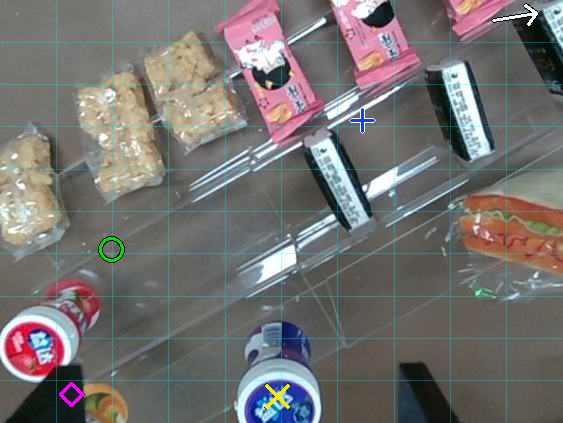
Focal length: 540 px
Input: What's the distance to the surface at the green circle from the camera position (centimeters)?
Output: 56.4 centimetres
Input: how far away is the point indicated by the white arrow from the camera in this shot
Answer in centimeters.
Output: 38.8 centimetres
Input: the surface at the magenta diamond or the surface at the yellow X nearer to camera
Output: the surface at the magenta diamond
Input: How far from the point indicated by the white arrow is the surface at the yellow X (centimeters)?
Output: 32.9 centimetres
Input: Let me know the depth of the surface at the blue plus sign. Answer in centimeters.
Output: 53.4 centimetres
